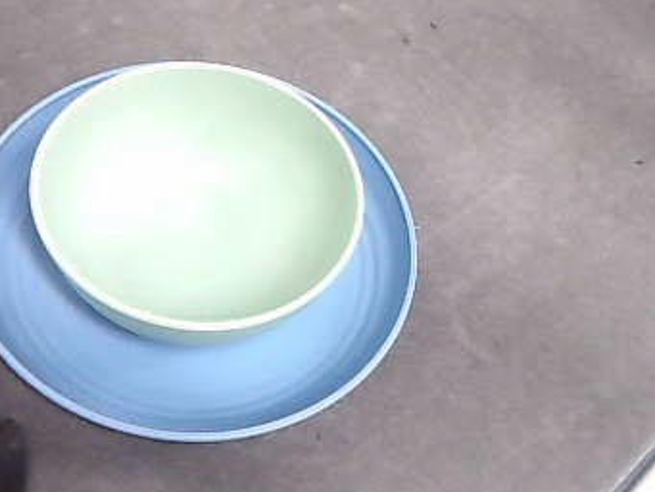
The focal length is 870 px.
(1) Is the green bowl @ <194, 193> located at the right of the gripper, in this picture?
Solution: no
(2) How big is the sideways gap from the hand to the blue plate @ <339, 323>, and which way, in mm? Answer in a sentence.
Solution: In the left-right direction, the blue plate @ <339, 323> is displaced from the claw by 7 millimeters to the left.
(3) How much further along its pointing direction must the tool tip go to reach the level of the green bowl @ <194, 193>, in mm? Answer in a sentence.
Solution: Counting only the direction the gripper points, the green bowl @ <194, 193> is ahead of the jaw tips by 299 millimeters.
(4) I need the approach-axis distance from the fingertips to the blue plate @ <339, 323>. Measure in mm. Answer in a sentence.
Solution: Counting only the direction the gripper points, the blue plate @ <339, 323> is ahead of the jaw tips by 249 millimeters.
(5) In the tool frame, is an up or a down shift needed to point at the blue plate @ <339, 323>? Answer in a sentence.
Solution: In the gripper frame, pointing straight at the blue plate @ <339, 323> requires the gripper to move down.
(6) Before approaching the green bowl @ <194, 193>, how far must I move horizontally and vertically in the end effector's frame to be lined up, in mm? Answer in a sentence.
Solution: To line the gripper up with the green bowl @ <194, 193> in its own frame, it should move 78 millimeters to the left and 61 millimeters down.
